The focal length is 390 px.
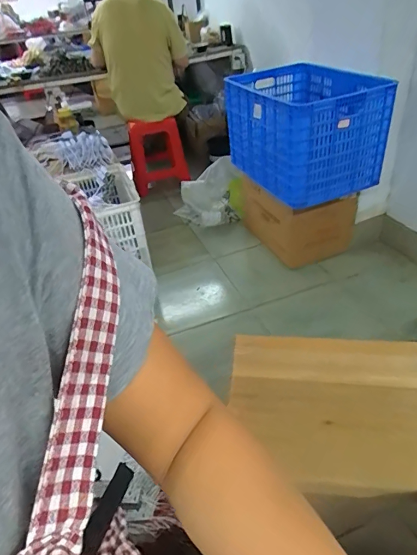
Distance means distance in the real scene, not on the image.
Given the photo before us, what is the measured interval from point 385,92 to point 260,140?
1.445 feet

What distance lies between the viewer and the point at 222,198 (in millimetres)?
2048

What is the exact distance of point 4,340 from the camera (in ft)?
0.627

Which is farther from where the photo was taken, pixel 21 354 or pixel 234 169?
pixel 234 169

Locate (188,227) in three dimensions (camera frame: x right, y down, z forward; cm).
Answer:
(-10.9, -27.3, 210.7)

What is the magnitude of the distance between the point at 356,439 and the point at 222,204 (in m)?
1.621

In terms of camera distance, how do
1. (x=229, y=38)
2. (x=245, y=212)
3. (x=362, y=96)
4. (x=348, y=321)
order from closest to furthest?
(x=362, y=96) < (x=348, y=321) < (x=245, y=212) < (x=229, y=38)

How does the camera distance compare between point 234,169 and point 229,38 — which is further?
point 229,38

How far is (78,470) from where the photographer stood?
0.214 m

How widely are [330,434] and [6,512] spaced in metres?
0.510

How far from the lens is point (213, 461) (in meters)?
0.258

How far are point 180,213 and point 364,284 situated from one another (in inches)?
41.53

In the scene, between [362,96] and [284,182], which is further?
[284,182]

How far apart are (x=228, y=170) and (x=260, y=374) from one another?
1561 millimetres

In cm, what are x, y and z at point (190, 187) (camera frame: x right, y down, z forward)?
(-9.2, -46.7, 199.5)

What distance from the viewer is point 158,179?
2.306 metres

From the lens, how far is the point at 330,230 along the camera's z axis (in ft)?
4.933

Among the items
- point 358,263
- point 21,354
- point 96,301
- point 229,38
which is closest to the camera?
point 21,354

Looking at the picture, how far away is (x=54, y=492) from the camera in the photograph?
0.204 m

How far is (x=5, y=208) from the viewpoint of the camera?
0.616ft

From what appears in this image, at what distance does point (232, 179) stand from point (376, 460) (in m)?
1.677

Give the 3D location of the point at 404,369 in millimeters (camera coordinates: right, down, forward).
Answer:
(328, 154, 647)

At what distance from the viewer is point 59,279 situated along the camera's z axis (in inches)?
8.30
